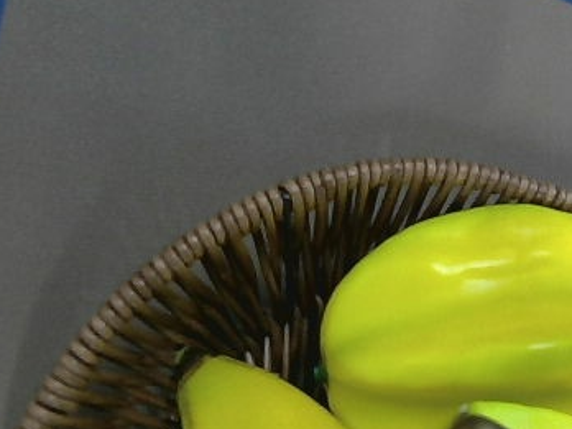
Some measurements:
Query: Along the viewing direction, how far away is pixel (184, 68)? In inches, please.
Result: Around 8.8 in
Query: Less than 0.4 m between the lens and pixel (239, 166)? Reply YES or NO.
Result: YES
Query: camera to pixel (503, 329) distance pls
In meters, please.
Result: Around 0.183 m
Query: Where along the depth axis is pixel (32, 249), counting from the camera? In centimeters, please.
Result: Around 21.3 cm
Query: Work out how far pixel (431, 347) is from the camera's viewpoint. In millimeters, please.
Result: Around 184 mm
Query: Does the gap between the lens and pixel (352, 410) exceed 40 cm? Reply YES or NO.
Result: NO
